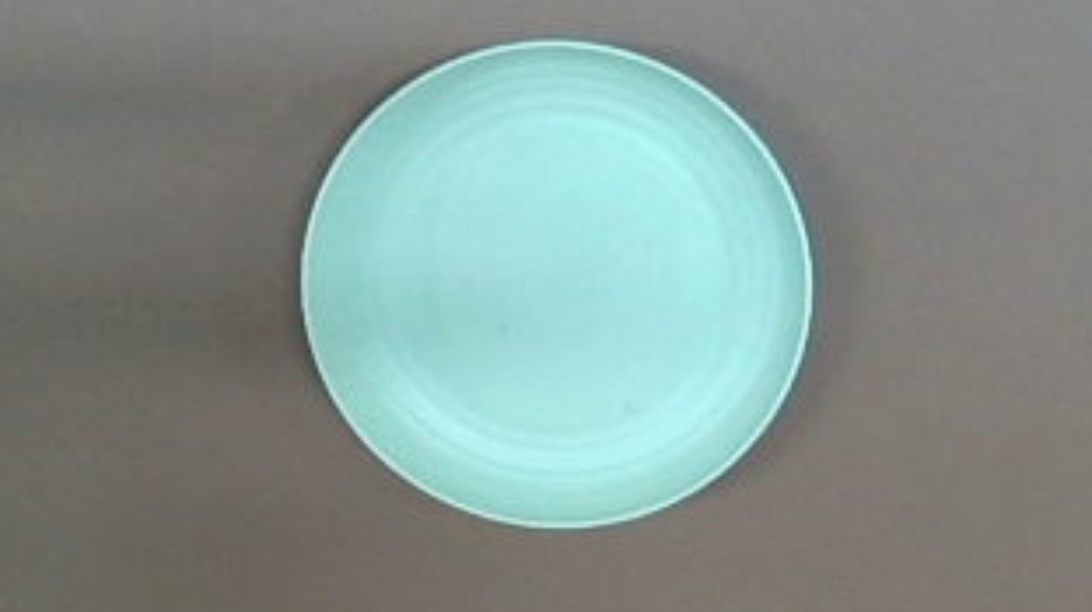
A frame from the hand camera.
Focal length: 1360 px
the green plate measured width: 22.7 centimeters
